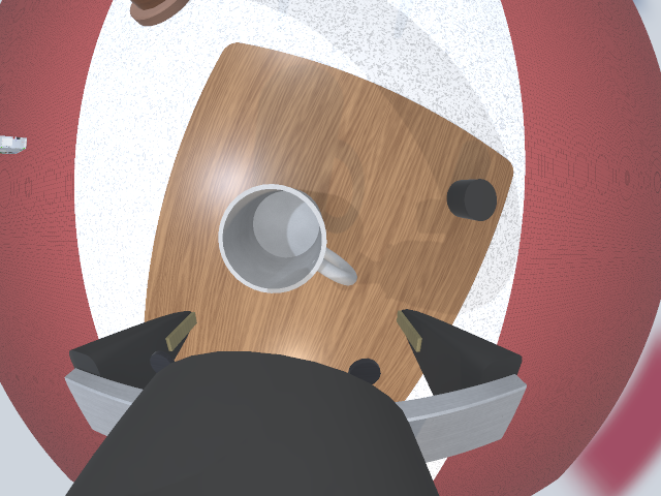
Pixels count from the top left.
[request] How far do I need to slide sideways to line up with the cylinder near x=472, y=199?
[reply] 156 mm to the right.
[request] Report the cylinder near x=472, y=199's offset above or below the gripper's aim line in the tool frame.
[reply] 54 mm up.
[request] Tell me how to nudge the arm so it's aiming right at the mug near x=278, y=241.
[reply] 26 mm to the left / 10 mm up.
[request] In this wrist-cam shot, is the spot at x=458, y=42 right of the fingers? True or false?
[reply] True.
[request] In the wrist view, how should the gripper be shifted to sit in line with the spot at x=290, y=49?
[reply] 17 mm to the left / 212 mm up.
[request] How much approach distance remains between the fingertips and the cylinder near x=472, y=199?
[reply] 116 mm.
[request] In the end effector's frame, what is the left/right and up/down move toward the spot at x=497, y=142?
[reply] 219 mm to the right / 126 mm up.
